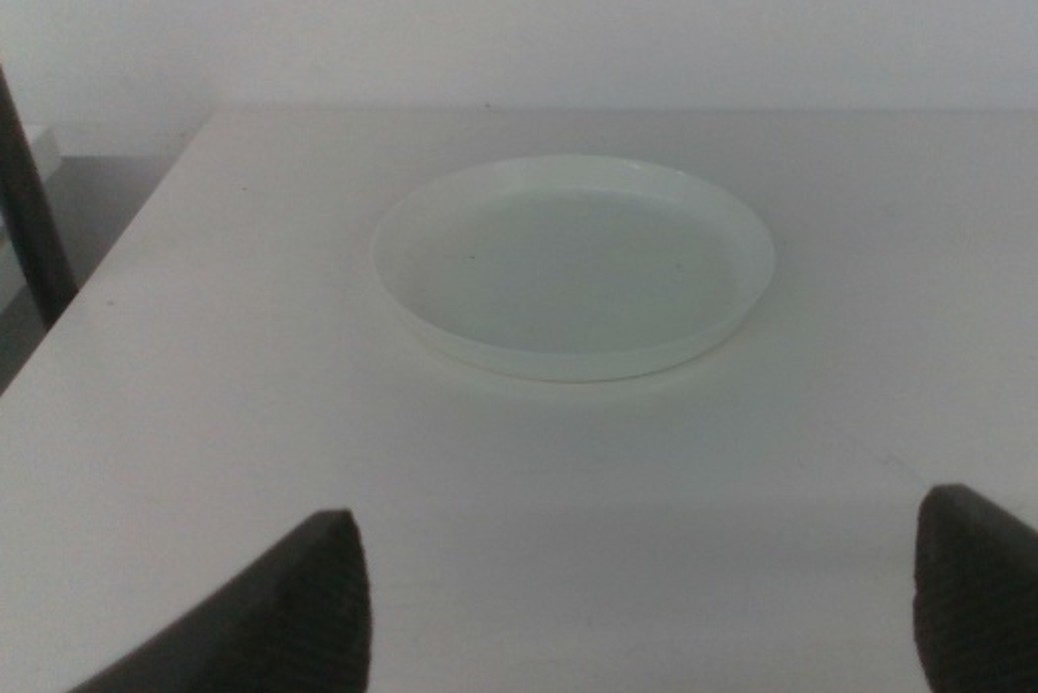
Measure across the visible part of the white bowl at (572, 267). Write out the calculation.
Physical size ~ 18.0 cm
Opposite edges: (376, 268), (772, 268)
Size in pixels = 772 - 376 = 396 px
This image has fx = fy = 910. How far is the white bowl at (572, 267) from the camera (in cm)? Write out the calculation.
Distance from the camera = focal length * physical size / size in pixels = 910 * 18.0 / 396 = 41.4 cm
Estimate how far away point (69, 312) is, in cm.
39.7
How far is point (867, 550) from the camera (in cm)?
30.1
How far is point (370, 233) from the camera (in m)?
0.462
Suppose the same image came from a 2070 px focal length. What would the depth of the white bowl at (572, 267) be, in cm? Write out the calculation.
Distance from the camera = focal length * physical size / size in pixels = 2070 * 18.0 / 396 = 94.1 cm
